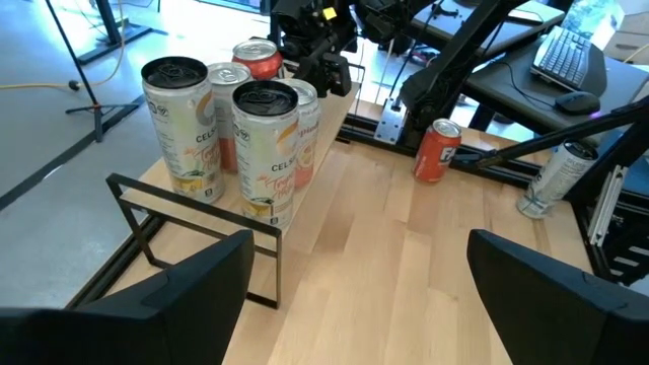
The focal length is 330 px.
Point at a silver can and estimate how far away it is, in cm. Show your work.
Pixel: (573, 158)
Opposite edges: (523, 214), (585, 144)
Span in pixels = sqrt((585 - 523)^2 + (214 - 144)^2) = 94 px
Real span: about 16.1 cm
Depth = focal length * real span / span in pixels = 330 * 16.1 / 94 = 56.5 cm
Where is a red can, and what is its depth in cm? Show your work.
Pixel: (442, 137)
Opposite edges: (421, 180), (451, 122)
Span in pixels = sqrt((451 - 421)^2 + (180 - 122)^2) = 65 px
Real span: about 12.5 cm
Depth = focal length * real span / span in pixels = 330 * 12.5 / 65 = 63.5 cm
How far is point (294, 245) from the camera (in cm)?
53.1
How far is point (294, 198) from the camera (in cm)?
40.1
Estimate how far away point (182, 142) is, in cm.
30.6
